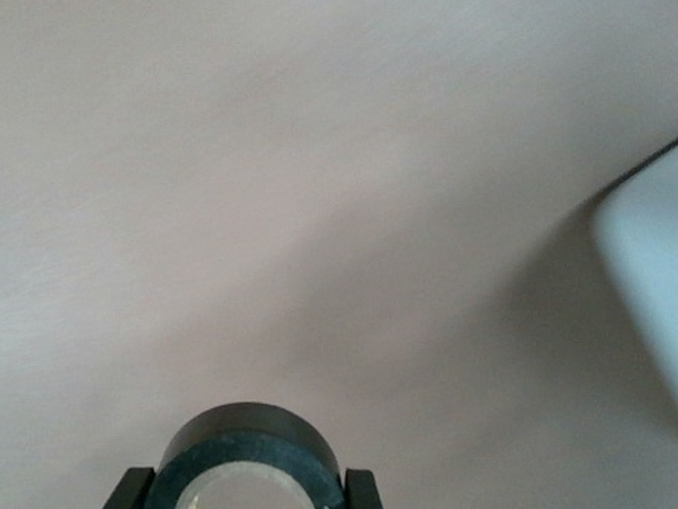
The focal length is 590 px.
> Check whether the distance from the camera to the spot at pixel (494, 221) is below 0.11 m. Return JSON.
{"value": false}
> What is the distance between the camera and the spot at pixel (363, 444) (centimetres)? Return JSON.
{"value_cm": 23.1}
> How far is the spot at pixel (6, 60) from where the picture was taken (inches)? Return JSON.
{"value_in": 7.7}
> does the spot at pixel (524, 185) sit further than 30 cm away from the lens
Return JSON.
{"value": false}
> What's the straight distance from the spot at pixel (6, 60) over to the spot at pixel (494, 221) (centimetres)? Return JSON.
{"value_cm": 18.2}
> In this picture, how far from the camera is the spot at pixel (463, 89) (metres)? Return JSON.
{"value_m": 0.222}
